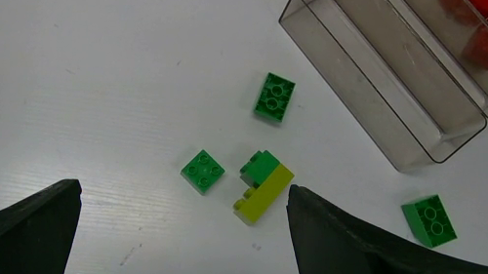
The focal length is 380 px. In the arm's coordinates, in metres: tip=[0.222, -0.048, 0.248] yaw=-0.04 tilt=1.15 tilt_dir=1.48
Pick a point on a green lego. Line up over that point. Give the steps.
Green lego: at (426, 215)
Going straight down, the gripper lands at: (162, 227)
Gap right in the picture ≈ 0.267 m
Gap up in the picture ≈ 0.016 m
Picture right, in the arm's axes = (cos(yaw), sin(yaw)) = (cos(-0.04), sin(-0.04)) = (0.999, -0.040)
Picture up, in the arm's axes = (-sin(yaw), cos(yaw)) = (0.040, 0.999)
Move = gap right × picture right + gap up × picture up = 0.267 × (0.999, -0.040) + 0.016 × (0.040, 0.999) = (0.267, 0.005) m
New position = tip + move = (0.222, -0.048) + (0.267, 0.005) = (0.489, -0.043) m
Distance to move = √(0.267² + 0.005²) = 0.267 m
Already lined up (within 0.02 m)? 0.267 ≥ 0.02, so no
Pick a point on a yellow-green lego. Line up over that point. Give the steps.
Yellow-green lego: at (250, 208)
Going straight down, the gripper lands at: (162, 227)
Gap right in the picture ≈ 0.082 m
Gap up in the picture ≈ 0.019 m
Picture right, in the arm's axes = (cos(yaw), sin(yaw)) = (cos(-0.04), sin(-0.04)) = (0.999, -0.040)
Picture up, in the arm's axes = (-sin(yaw), cos(yaw)) = (0.040, 0.999)
Move = gap right × picture right + gap up × picture up = 0.082 × (0.999, -0.040) + 0.019 × (0.040, 0.999) = (0.083, 0.016) m
New position = tip + move = (0.222, -0.048) + (0.083, 0.016) = (0.305, -0.032) m
Distance to move = √(0.083² + 0.016²) = 0.085 m
Already lined up (within 0.02 m)? 0.085 ≥ 0.02, so no
